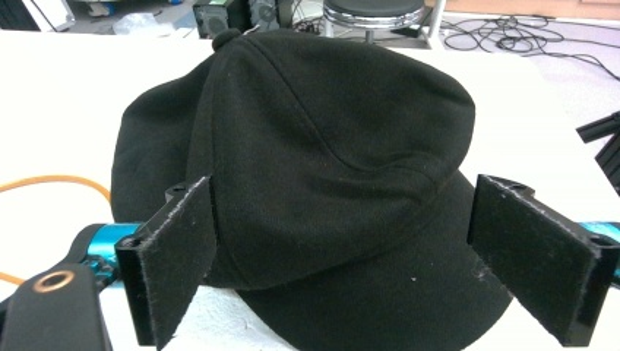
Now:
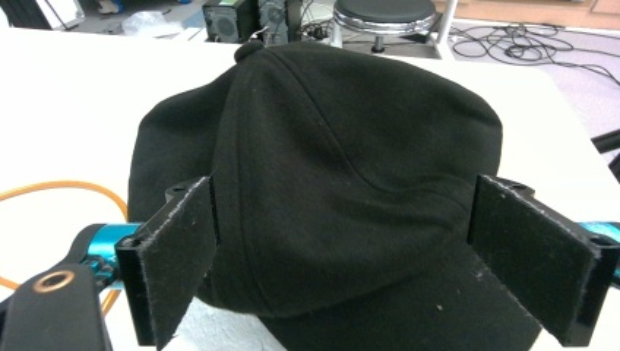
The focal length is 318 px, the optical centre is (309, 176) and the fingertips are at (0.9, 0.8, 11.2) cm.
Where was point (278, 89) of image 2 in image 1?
[253, 74]
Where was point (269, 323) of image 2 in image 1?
[248, 298]
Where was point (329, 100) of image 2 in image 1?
[304, 83]
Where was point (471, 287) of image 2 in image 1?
[444, 259]
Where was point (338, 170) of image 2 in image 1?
[314, 151]
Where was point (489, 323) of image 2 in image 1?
[461, 293]
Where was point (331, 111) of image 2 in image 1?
[306, 95]
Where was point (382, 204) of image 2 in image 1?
[355, 180]
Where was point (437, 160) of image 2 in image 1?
[411, 139]
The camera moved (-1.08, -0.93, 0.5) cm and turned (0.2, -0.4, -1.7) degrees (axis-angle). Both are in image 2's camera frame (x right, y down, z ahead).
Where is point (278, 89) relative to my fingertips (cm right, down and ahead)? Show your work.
In image 1: (253, 74)
Lens distortion: small
With the camera's turn undone = (253, 74) rotated by (-0.2, 0.4, 1.7) degrees = (258, 74)
Parallax in x = 258 − 278 = -20 px
Pixels from centre = 258 − 309 = -51 px
Depth = (focal length × move right − pixels from centre × move ahead) ÷ parallax = (318 × (-1.08) − (-51) × 0.5) ÷ (-20) = (-343.44 − (-25.5)) ÷ (-20) = -317.94 ÷ (-20) = 15.9 cm
Right of the camera = (x − centre x) × depth ÷ focal length = (278 − 309) × 15.9 ÷ 318 = -1.6 cm
Down from the camera = (y − centre y) × depth ÷ focal length = (89 − 176) × 15.9 ÷ 318 = -4.3 cm
From the fingertips = (right, down, depth) − fingertips = (-1.6, -4.3, 15.9) − (0.9, 0.8, 11.2) = (-2.5, -5.1, 4.7) cm
Between the fingers? no
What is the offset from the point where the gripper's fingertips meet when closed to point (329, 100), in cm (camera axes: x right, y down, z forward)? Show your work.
In image 1: (304, 83)
Lens distortion: small
With the camera's turn undone = (304, 83) rotated by (-0.2, 0.4, 1.7) degrees = (309, 84)
Parallax in x = 309 − 329 = -20 px
Pixels from centre = 309 − 309 = 0 px
Depth = (focal length × move right − pixels from centre × move ahead) ÷ parallax = (318 × (-1.08) − 0 × 0.5) ÷ (-20) = (-343.44 − 0) ÷ (-20) = -343.44 ÷ (-20) = 17.2 cm
Right of the camera = (x − centre x) × depth ÷ focal length = (329 − 309) × 17.2 ÷ 318 = 1.1 cm
Down from the camera = (y − centre y) × depth ÷ focal length = (100 − 176) × 17.2 ÷ 318 = -4.1 cm
From the fingertips = (right, down, depth) − fingertips = (1.1, -4.1, 17.2) − (0.9, 0.8, 11.2) = (0.2, -4.9, 6.0) cm
Between the fingers? no
